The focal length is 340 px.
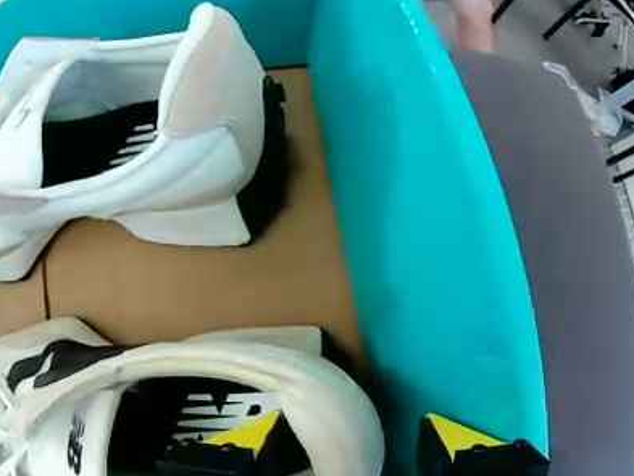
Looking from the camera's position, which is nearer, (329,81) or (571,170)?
(329,81)

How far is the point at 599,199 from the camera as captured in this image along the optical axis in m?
0.258

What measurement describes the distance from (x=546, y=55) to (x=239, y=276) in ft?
7.162

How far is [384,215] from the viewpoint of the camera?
0.135m

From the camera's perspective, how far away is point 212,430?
5.32 inches

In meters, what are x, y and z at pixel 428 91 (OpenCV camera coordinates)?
(0.030, -0.043, 0.087)

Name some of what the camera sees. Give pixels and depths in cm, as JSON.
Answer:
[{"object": "shoebox", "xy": [405, 218], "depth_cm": 11.6}]

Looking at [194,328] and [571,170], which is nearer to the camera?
[194,328]

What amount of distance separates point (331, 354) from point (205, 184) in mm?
117

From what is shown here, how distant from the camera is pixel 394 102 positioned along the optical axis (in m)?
0.109

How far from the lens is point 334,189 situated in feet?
0.677

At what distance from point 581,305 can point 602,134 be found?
1.429 meters

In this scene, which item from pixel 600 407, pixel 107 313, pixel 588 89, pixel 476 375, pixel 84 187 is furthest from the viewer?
pixel 588 89

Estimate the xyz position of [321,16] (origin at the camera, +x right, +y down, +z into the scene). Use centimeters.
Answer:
(-0.1, -13.4, 17.4)

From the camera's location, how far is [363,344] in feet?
0.625

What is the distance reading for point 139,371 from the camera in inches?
3.96

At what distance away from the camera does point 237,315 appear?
18.9 cm

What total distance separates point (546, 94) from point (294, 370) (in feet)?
1.222
